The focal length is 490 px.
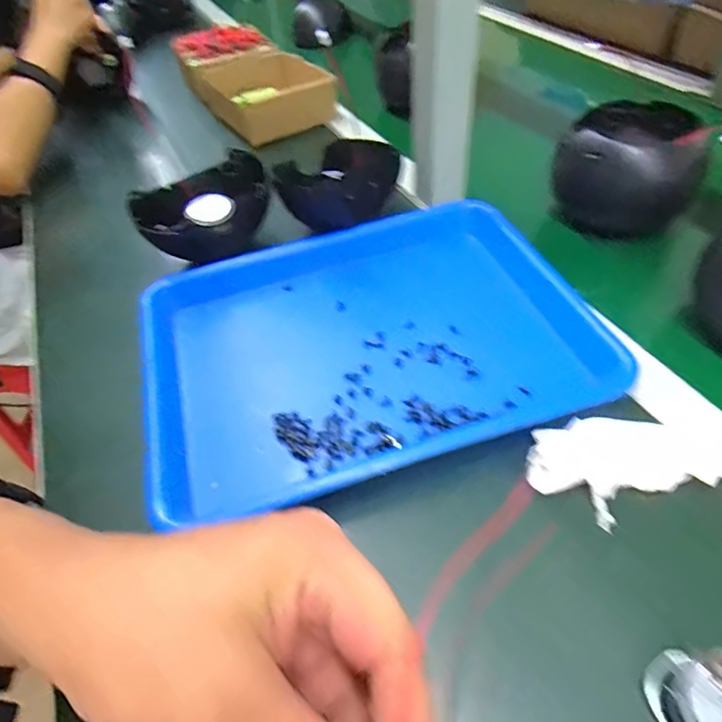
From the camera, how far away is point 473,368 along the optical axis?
37.3 cm

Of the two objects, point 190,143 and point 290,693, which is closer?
point 290,693

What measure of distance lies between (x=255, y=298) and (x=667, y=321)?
1.179ft

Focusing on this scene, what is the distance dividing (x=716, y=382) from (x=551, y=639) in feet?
0.878

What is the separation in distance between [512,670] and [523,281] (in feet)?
0.928

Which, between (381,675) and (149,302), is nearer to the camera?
(381,675)

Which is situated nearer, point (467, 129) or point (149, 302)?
point (149, 302)

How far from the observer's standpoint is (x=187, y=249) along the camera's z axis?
45.2 centimetres

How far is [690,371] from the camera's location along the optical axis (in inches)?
17.04

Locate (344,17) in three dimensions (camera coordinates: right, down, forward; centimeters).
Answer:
(-2.8, -60.4, 86.4)

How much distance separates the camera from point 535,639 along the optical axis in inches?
12.65

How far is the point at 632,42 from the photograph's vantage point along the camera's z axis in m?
0.744

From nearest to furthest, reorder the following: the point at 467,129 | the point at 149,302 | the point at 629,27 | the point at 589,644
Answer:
the point at 589,644, the point at 149,302, the point at 467,129, the point at 629,27

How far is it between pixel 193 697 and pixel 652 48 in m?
0.922

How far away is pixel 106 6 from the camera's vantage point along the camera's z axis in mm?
756

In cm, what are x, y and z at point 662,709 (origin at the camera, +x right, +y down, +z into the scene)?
(14.1, 16.4, 23.1)

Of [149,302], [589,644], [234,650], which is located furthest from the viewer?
[149,302]

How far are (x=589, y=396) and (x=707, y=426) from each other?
0.075 metres

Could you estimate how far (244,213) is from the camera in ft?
1.473

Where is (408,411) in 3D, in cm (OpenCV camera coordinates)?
(3.4, 3.6, 35.1)

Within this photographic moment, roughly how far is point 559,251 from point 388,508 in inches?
12.63

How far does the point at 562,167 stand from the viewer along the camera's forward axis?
1.506ft

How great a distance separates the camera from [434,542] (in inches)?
12.67
